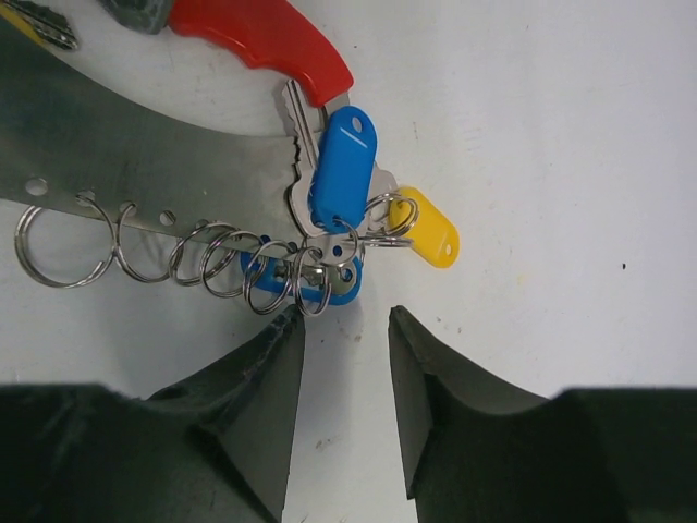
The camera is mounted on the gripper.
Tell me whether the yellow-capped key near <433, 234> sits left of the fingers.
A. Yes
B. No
B
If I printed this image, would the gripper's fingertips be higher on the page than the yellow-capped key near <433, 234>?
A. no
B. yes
A
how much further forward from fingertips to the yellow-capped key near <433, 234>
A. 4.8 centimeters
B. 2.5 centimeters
A
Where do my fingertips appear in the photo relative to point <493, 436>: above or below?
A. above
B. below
A
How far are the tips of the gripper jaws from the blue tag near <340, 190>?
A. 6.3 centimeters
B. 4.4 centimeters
B
